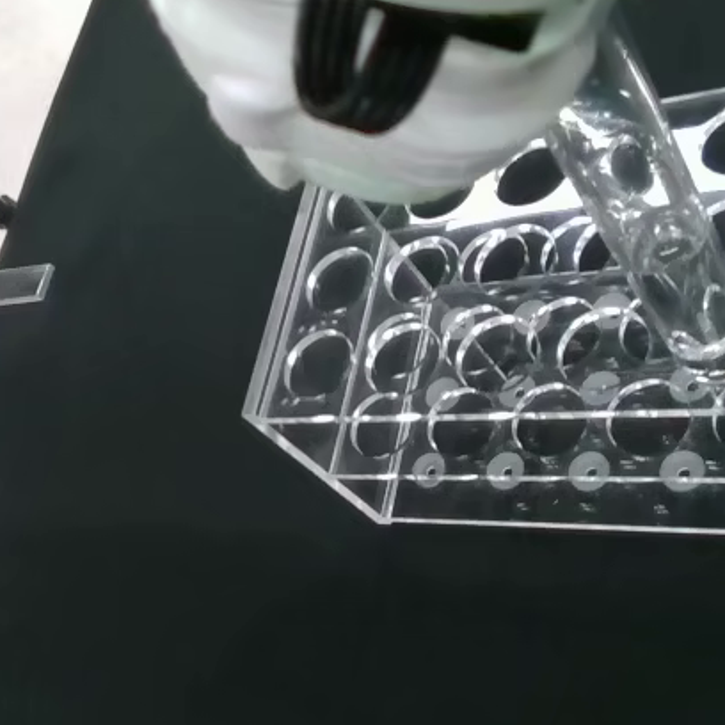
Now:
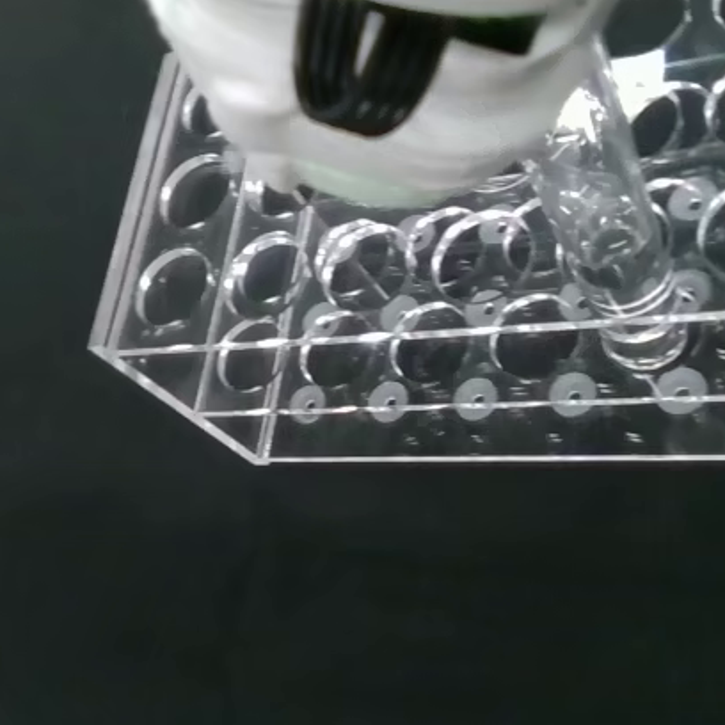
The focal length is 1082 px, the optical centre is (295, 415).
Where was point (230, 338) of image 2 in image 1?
[362, 409]
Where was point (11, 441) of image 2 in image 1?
[151, 494]
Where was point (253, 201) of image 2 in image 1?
[386, 288]
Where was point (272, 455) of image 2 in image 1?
[395, 516]
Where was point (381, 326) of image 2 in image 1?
[501, 402]
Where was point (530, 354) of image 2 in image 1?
[644, 435]
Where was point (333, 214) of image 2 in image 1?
[454, 297]
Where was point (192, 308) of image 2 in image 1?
[336, 383]
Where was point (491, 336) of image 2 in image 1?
[608, 418]
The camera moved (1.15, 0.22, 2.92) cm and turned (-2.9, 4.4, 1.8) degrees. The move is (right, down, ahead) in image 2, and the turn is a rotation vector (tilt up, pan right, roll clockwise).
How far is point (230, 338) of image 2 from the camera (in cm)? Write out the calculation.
In image 1: (362, 409)
Lens distortion: small
Corrected for the turn = (362, 409) rotated by (2.9, -4.4, -1.8) degrees = (278, 353)
Disparity in x = 278 − 230 = 48 px
Pixels from centre = 278 − 295 = -17 px
Depth = (focal length × move right − pixels from centre × move ahead) / disparity = (1082 × 1.15 − (-17) × 2.92) / 48 = (1244.3 − (-49.64)) / 48 = 1293.94 / 48 = 27.0 cm
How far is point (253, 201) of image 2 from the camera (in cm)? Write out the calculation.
In image 1: (386, 288)
Lens distortion: small
Corrected for the turn = (386, 288) rotated by (2.9, -4.4, -1.8) degrees = (298, 231)
Disparity in x = 298 − 253 = 45 px
Pixels from centre = 298 − 295 = 3 px
Depth = (focal length × move right − pixels from centre × move ahead) / disparity = (1082 × 1.15 − 3 × 2.92) / 45 = (1244.3 − 8.76) / 45 = 1235.54 / 45 = 27.5 cm
